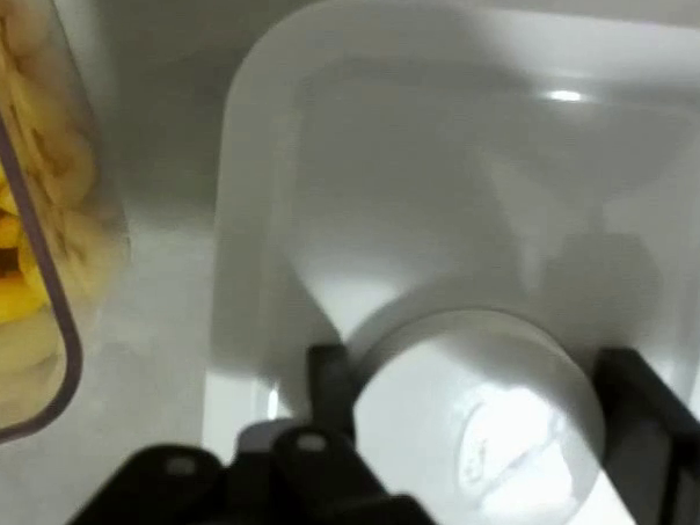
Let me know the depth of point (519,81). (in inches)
6.5 inches
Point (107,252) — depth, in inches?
12.8 inches
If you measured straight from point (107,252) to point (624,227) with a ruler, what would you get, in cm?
21.2 centimetres
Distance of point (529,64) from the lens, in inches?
6.4 inches
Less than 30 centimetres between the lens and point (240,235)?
yes
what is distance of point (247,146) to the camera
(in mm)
164 millimetres
